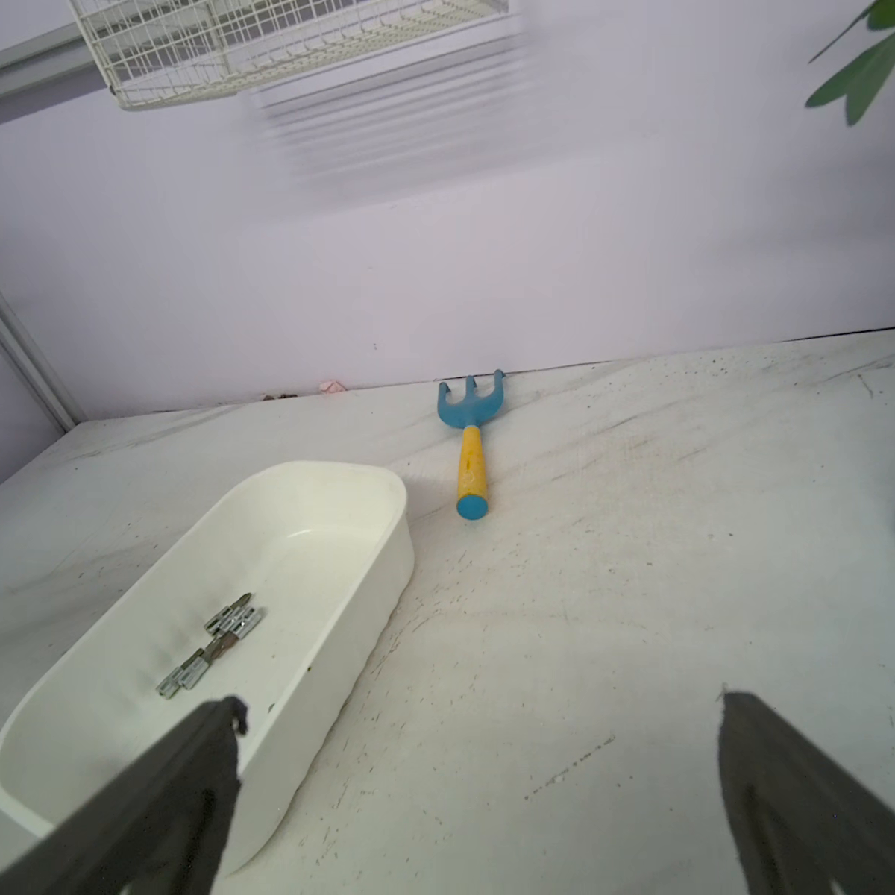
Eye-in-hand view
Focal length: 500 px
Q: my fingertips and the yellow handle, less than 12 centimetres apart?
A: No.
Q: How far should the end effector advance along its axis to be level with the white storage box @ (303, 538)?
A: 28.7 centimetres.
Q: Is the white storage box @ (303, 538) left or right of the robot hand?
A: Left.
